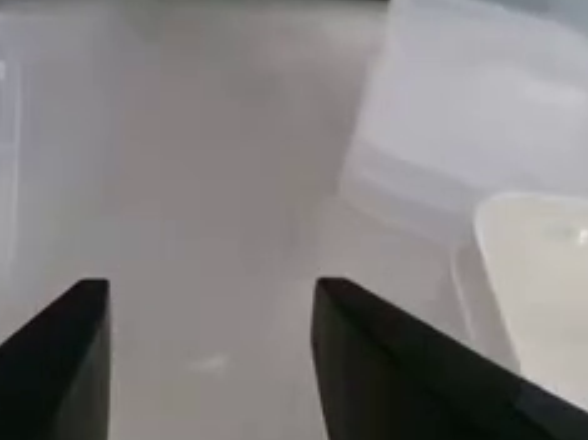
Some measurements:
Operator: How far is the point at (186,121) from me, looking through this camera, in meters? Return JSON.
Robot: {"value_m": 0.476}
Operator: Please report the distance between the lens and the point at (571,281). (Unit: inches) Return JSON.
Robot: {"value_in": 14.2}
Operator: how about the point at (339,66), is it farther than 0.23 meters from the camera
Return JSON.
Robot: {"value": true}
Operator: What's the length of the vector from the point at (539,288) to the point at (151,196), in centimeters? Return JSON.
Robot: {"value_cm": 19.1}
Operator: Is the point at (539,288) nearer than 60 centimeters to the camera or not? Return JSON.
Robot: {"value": true}
